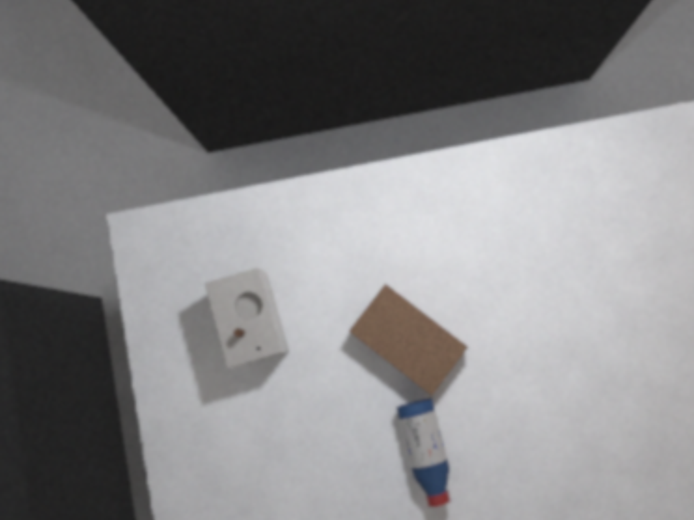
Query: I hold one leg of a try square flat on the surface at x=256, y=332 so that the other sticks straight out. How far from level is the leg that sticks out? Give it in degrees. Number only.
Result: 90
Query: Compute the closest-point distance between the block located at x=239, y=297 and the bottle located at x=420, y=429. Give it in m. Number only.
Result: 0.159
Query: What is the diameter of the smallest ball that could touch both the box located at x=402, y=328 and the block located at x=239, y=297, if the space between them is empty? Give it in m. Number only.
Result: 0.084
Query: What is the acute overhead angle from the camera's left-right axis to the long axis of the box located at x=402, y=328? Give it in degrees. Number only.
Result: 38
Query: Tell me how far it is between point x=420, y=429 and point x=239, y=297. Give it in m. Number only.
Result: 0.282
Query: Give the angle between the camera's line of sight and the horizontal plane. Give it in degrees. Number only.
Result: 83
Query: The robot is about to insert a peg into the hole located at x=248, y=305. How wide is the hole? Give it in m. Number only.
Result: 0.035
